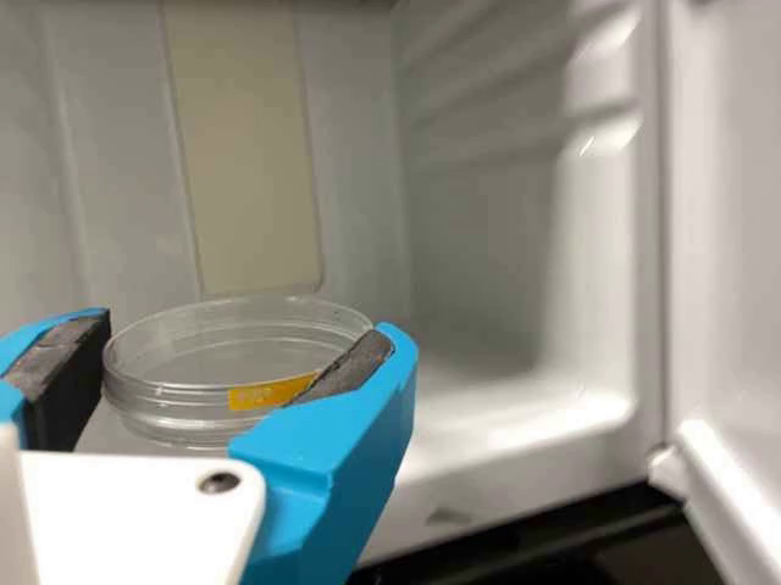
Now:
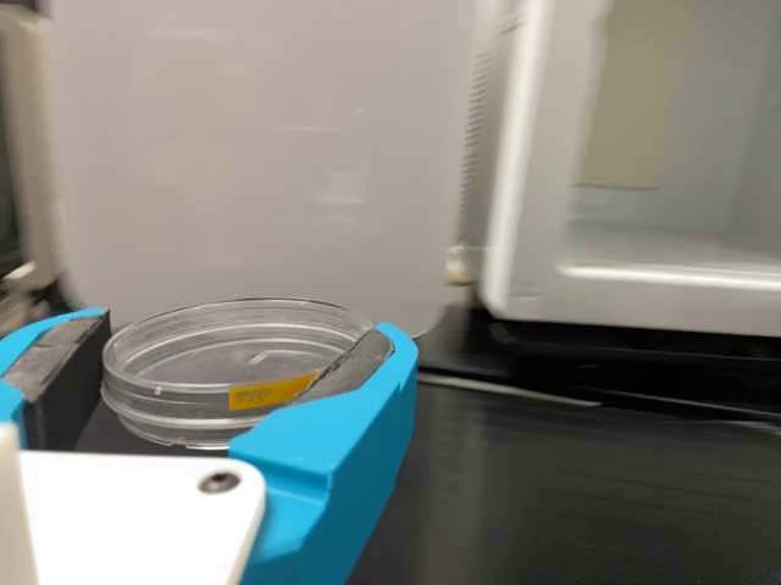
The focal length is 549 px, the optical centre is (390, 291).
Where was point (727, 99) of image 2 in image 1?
[385, 174]
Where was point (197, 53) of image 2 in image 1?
out of view
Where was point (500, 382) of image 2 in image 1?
out of view
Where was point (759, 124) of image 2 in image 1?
[426, 200]
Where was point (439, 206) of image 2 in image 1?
out of view
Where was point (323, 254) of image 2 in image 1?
out of view
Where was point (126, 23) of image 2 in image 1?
out of view
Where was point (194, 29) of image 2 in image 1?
out of view
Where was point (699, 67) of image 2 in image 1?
[341, 141]
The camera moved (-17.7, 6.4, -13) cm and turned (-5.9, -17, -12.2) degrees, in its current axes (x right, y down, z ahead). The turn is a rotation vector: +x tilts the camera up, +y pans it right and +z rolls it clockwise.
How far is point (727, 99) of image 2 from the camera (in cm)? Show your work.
In image 1: (385, 174)
Lens distortion: small
With the camera's turn undone = (385, 174) rotated by (5.9, 17, 12.2) degrees = (588, 126)
Shift in x = 588 − 727 = -139 px
Pixels from centre = 588 − 390 = 198 px
Depth = (focal length × move right − pixels from centre × move ahead) ÷ shift = (549 × (-17.7) − 198 × (-13)) ÷ (-139) = (-9717.3 − (-2574)) ÷ (-139) = -7143.3 ÷ (-139) = 51.4 cm
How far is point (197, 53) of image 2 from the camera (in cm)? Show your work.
In image 1: out of view, so can't triangulate
Estimated depth ≈ 31.4 cm
